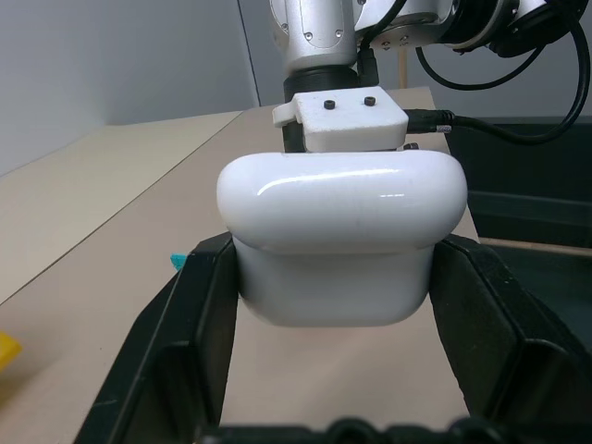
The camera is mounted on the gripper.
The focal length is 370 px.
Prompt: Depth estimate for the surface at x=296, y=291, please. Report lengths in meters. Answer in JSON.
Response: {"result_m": 0.087}

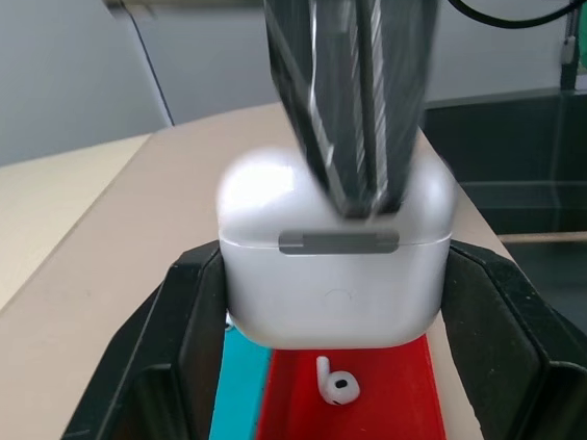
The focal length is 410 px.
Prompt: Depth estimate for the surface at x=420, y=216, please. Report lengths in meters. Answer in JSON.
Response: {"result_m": 0.081}

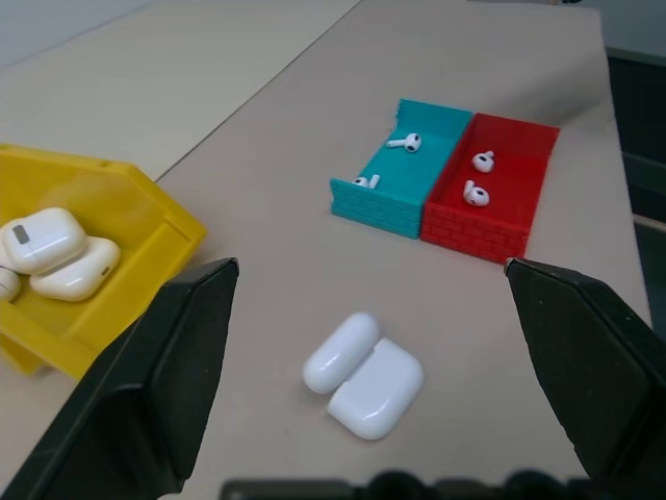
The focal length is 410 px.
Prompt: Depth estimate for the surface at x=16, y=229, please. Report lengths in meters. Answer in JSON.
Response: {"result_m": 0.270}

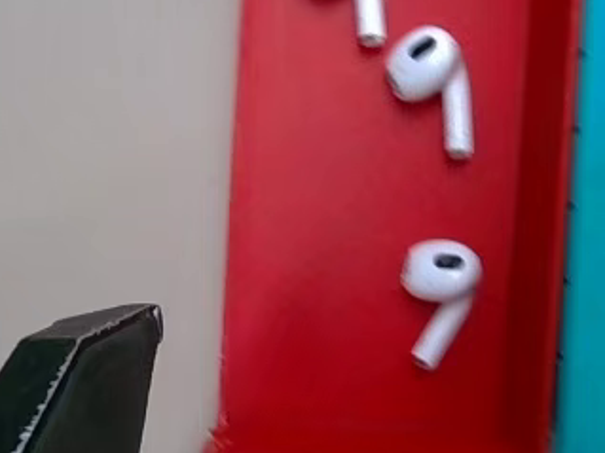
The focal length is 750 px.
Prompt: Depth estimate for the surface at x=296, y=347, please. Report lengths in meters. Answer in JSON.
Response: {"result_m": 0.182}

